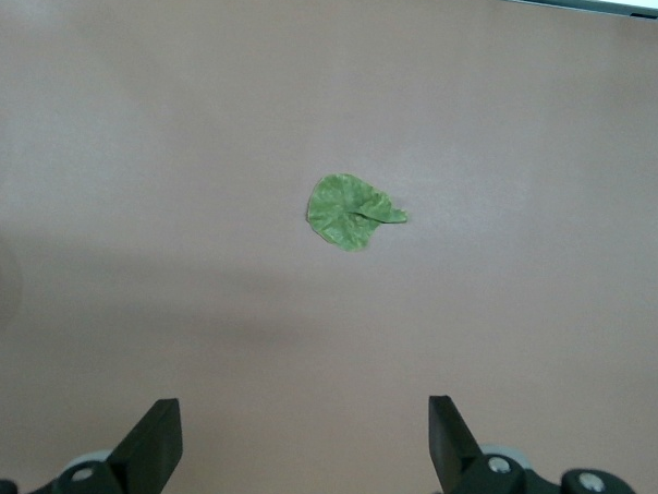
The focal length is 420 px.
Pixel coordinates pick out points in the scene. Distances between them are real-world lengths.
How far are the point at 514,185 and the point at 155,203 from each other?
21.01 inches

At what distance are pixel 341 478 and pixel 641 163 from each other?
2.148 feet

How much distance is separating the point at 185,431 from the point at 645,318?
2.365 ft

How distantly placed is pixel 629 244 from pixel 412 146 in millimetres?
356

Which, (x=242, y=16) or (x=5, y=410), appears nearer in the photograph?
(x=242, y=16)

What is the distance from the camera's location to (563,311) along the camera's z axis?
2.054 feet

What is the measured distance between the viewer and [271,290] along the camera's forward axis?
63.4cm

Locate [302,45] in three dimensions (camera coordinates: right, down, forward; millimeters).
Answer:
(-39, -293, 611)

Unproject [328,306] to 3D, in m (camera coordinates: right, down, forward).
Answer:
(-0.001, 0.090, 0.634)

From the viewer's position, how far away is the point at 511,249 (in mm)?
622

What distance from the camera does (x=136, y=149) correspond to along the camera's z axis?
62.6cm

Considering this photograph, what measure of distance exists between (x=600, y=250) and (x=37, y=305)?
0.855m

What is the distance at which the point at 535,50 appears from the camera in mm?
604

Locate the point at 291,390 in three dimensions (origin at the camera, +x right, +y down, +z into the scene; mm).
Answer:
(-57, 220, 642)

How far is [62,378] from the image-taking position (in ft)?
2.125

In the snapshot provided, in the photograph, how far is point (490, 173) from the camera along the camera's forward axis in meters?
0.616

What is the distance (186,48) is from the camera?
2.019ft

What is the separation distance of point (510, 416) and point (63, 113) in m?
0.811

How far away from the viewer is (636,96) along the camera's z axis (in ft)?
1.984

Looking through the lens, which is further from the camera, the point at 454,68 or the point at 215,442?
the point at 215,442
